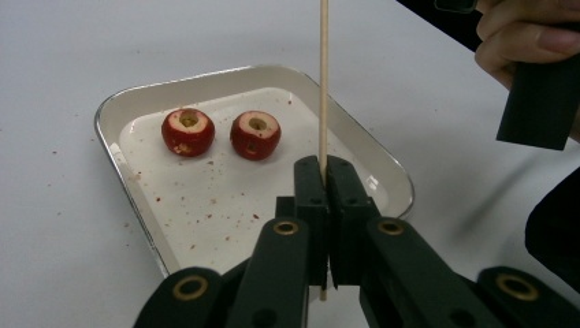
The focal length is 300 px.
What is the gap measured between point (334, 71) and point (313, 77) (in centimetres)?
2.8

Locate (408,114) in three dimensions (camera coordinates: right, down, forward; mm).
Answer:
(110, -46, 273)

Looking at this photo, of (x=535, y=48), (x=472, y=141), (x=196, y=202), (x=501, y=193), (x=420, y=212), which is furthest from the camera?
(x=472, y=141)

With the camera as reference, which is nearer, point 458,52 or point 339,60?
point 339,60

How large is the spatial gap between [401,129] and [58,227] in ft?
0.79

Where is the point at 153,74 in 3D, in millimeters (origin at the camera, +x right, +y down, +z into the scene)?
(-100, -66, 219)

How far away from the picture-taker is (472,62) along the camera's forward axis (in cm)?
40.2

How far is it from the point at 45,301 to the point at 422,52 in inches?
16.66

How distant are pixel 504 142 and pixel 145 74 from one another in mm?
322

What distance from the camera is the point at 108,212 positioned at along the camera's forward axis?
0.14 meters

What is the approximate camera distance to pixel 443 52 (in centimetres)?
39.8

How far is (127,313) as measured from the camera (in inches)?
4.71

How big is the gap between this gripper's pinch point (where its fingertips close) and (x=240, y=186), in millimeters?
69

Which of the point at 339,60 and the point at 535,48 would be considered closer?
the point at 535,48

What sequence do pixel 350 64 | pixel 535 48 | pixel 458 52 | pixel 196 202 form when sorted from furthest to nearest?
1. pixel 458 52
2. pixel 350 64
3. pixel 196 202
4. pixel 535 48

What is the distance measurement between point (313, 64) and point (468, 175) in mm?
168

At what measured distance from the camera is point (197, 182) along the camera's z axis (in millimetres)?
164

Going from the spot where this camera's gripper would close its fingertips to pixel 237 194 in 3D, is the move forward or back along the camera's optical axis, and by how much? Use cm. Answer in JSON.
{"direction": "forward", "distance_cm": 5.3}

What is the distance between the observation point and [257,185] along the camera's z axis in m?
0.17

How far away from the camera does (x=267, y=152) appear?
0.18 metres

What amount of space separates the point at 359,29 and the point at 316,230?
14.38 inches

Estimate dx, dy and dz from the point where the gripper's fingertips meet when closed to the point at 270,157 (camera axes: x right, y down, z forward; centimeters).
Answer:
(-2.3, -1.0, 7.8)

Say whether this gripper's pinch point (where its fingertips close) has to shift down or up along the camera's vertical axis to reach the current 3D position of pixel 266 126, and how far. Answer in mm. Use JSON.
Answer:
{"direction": "up", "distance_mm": 29}

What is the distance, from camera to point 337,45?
1.076 ft

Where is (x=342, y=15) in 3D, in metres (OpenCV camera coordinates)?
(0.072, -0.198, 0.394)

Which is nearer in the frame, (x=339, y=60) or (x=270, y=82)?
(x=270, y=82)

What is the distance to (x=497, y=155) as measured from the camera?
0.869 ft
